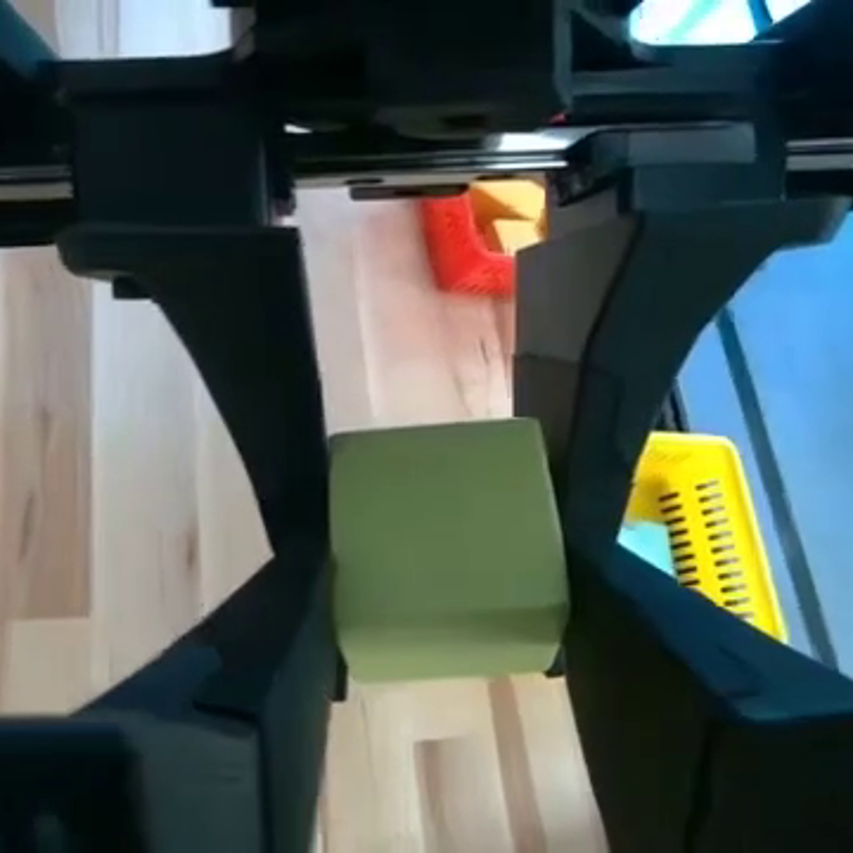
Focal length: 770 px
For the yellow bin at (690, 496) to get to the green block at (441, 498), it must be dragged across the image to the left.
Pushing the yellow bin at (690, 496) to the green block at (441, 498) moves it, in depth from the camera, closer
